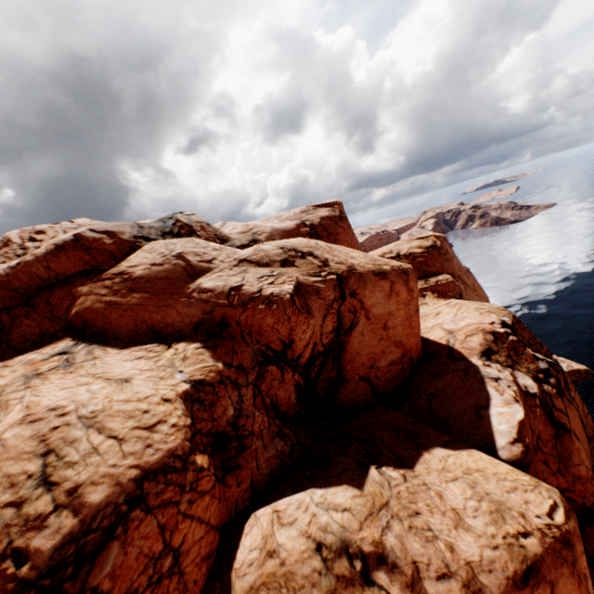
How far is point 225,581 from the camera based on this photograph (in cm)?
959

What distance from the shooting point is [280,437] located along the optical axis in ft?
47.3

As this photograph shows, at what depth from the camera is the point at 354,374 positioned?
66.4ft

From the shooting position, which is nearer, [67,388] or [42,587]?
[42,587]

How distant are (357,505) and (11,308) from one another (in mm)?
20009

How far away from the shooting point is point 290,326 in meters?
16.1

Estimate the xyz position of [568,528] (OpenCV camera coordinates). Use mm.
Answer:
(10562, 9009, 11555)

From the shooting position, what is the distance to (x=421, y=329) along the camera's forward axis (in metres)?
26.8

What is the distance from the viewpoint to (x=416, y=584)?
941 cm

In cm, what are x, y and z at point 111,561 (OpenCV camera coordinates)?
(-464, 665, 745)

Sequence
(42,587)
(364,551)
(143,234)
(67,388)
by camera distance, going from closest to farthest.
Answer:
(42,587) → (364,551) → (67,388) → (143,234)

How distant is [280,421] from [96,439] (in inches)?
329

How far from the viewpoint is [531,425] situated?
54.2 feet

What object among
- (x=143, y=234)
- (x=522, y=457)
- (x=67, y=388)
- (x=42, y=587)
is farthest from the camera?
(x=143, y=234)

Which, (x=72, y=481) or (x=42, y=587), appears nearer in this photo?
(x=42, y=587)

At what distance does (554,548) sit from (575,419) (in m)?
12.1

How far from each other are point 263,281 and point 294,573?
41.6ft

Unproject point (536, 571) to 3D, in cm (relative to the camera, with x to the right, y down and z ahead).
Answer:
(840, 960, 1040)

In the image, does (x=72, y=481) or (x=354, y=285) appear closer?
(x=72, y=481)

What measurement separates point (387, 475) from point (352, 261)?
44.4 feet

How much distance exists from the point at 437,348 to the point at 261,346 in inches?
594

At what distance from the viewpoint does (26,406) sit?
10227 mm

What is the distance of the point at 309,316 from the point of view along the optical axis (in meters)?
17.1
